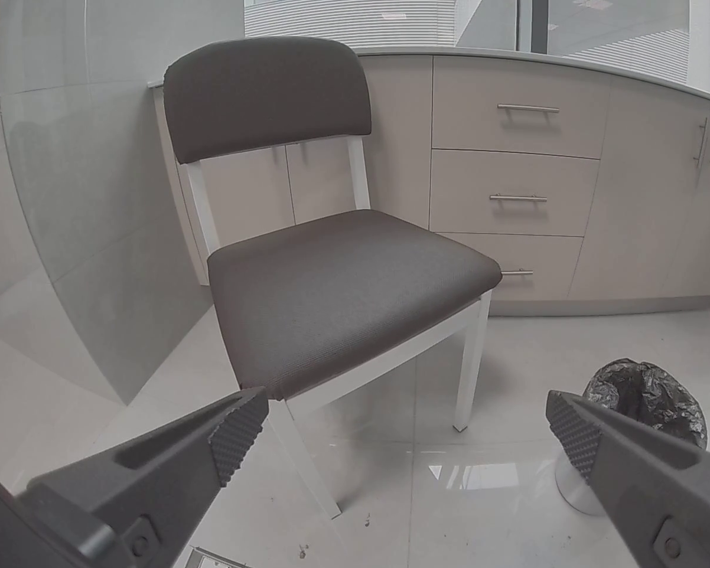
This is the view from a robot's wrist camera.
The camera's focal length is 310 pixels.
> Tell me how far into the scene the spot at pixel 323,241 sits, measured from the camera.
about 52.2 cm
> what is distance between the spot at pixel 547,299 and the spot at pixel 557,452
about 46.4 cm
> Tell me how far it is between the spot at pixel 373,447 and the spot at pixel 323,241.
about 46.9 cm
> Range to the spot at pixel 557,452?
about 55.9 cm
> Need to know if the spot at pixel 373,447 is further from the camera than the spot at pixel 227,10. Reply YES or NO.
NO
> Determine whether the spot at pixel 368,38 or the spot at pixel 547,299 is closer to the camera.
the spot at pixel 547,299
> Please report the distance between the lens and the spot at pixel 616,148.
about 55.2 cm
> Determine the distance from the spot at pixel 616,148 to the spot at pixel 227,10.
about 145.1 cm
